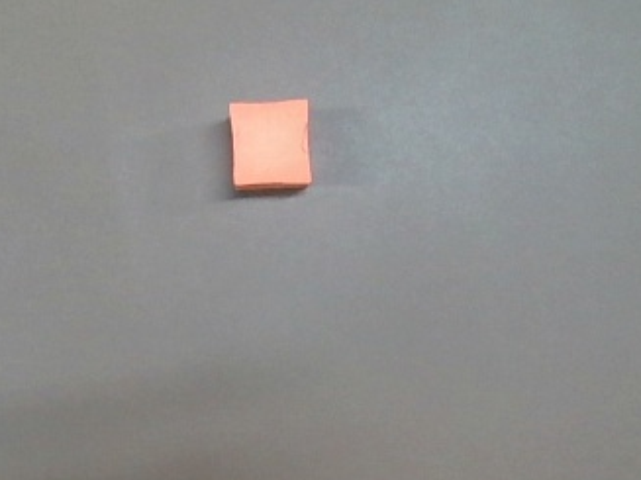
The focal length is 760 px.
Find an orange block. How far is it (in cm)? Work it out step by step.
Position in the image: (269, 130)
Edges: (269, 103), (271, 189)
Span in pixels = sqrt((271 - 269)**2 + (189 - 103)**2) = 86 px
Real span ~ 6.5 cm
Distance from the camera = focal length * real span / span in pixels = 760 * 6.5 / 86 = 57.4 cm
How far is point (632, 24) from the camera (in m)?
0.60
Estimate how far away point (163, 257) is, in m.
0.64
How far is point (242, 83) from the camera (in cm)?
62.2
